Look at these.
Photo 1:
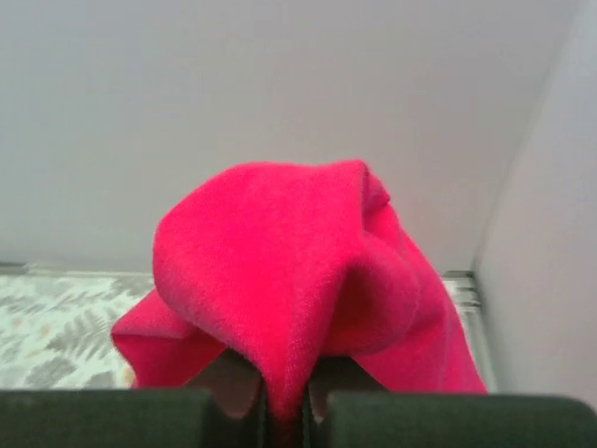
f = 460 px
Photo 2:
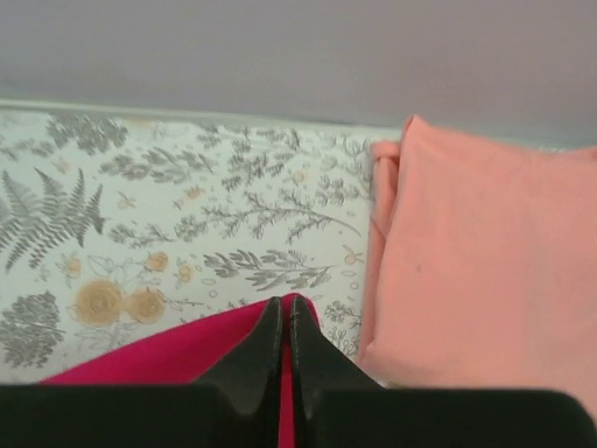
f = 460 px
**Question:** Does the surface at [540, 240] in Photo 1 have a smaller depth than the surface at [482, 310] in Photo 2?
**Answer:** No

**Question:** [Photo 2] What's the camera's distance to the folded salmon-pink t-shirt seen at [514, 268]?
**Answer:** 335 mm

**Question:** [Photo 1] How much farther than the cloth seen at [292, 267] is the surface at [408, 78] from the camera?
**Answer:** 448 mm

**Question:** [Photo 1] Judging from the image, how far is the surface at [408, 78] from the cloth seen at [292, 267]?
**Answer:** 498 mm

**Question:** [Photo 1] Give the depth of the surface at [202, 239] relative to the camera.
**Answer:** 99 mm

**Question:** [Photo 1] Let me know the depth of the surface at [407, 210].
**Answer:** 693 mm

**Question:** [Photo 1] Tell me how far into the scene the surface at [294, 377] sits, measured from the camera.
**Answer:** 80 mm

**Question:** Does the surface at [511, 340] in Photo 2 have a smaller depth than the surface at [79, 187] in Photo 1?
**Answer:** Yes

